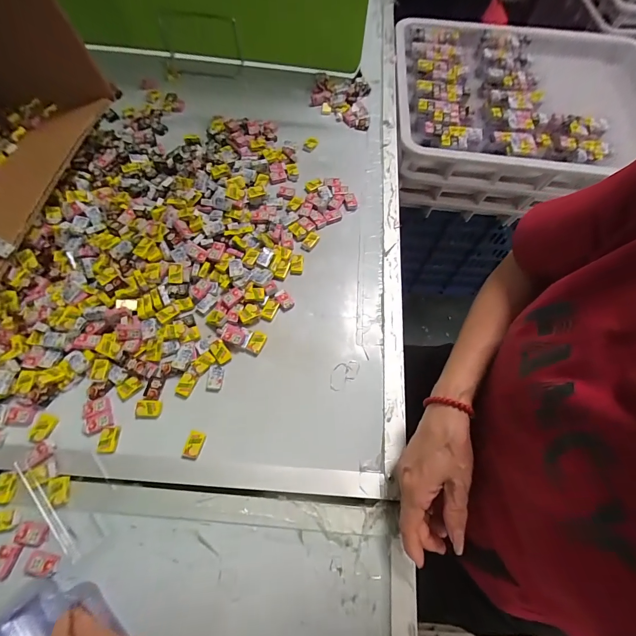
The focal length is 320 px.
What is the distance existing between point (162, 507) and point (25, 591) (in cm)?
12.9

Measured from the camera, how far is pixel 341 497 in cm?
34.1

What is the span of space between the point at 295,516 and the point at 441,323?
1.022 metres

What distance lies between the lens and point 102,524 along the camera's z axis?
1.076 feet

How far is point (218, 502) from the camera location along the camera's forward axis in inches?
13.23

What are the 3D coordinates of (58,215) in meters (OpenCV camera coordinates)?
(-0.355, -0.140, 0.440)

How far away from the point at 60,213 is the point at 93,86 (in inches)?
8.95

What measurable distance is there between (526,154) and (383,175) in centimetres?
36.6

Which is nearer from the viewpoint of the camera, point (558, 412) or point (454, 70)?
point (558, 412)

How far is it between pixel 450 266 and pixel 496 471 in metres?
0.934

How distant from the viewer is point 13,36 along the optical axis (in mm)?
460

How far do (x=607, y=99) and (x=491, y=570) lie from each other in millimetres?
1240

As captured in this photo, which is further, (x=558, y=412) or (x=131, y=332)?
(x=131, y=332)

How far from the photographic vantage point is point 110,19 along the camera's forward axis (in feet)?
2.293

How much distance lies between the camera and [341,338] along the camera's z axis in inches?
16.38

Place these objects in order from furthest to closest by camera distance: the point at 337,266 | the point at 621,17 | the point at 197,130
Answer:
the point at 621,17
the point at 197,130
the point at 337,266

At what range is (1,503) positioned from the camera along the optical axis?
0.329m

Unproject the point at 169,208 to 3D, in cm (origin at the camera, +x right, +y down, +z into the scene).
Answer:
(-20.5, -15.1, 44.4)

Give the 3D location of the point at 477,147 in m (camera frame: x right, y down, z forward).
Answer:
(0.337, -0.362, 0.682)

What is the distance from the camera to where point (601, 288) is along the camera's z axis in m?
0.217

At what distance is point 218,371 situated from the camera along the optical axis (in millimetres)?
383

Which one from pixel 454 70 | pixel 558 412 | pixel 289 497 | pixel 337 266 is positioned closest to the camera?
pixel 558 412
